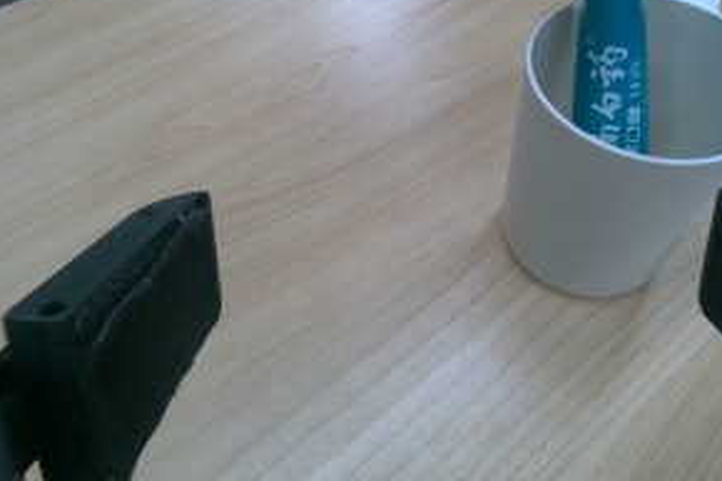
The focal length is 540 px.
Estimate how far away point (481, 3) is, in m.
0.344
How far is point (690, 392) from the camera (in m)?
0.200
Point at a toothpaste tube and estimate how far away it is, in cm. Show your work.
Location: (611, 98)
Edge pixels: (578, 18), (643, 18)
Size in pixels = 643 − 578 = 65 px
Real size ≈ 1.8 cm
Depth = focal length × real size / size in pixels = 540 × 1.8 / 65 = 15.0 cm
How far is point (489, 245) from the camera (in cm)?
24.0
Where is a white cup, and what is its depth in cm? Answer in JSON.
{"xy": [603, 203], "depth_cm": 16.5}
